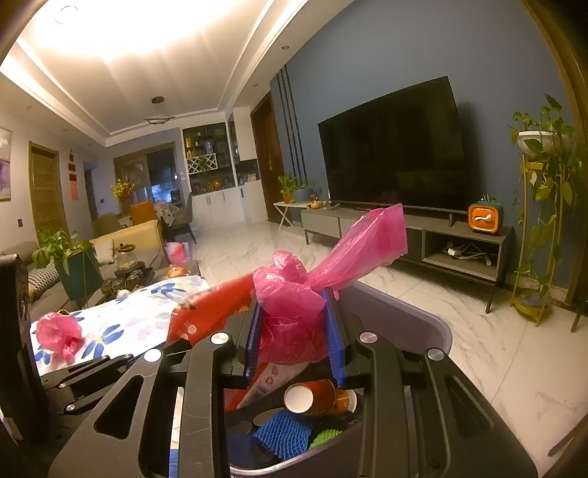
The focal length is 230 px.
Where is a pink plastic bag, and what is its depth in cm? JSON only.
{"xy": [374, 241], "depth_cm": 11.8}
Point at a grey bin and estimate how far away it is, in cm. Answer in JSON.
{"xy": [413, 329], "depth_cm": 20.1}
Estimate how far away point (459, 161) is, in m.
0.984
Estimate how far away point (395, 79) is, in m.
1.272
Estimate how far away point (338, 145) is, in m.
1.912
